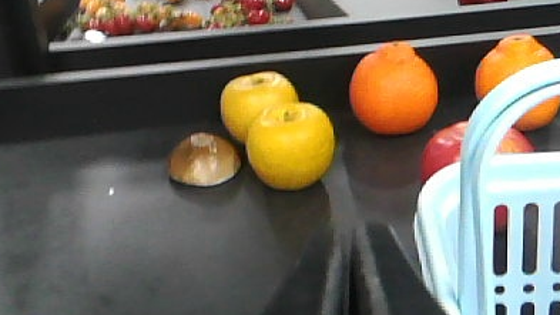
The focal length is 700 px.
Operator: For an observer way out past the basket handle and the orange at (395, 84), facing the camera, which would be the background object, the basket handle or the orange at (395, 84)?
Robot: The basket handle
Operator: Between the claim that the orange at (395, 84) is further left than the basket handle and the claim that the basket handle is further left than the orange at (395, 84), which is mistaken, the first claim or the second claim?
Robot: The second claim
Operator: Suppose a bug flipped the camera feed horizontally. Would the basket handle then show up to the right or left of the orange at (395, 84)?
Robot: Left
